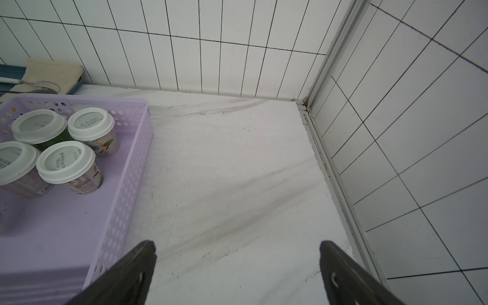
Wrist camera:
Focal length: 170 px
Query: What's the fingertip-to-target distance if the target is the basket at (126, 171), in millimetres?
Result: 249 mm
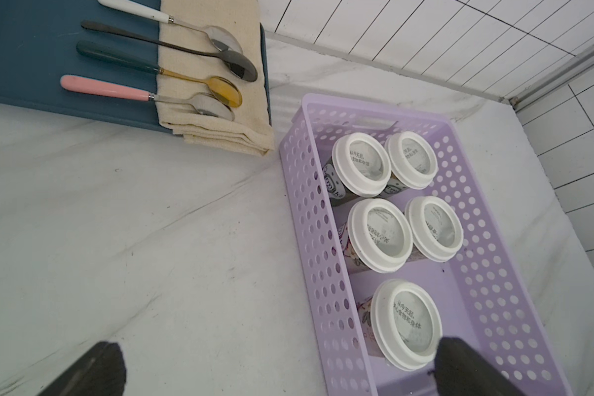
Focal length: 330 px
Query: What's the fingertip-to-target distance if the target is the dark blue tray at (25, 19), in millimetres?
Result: 409 mm
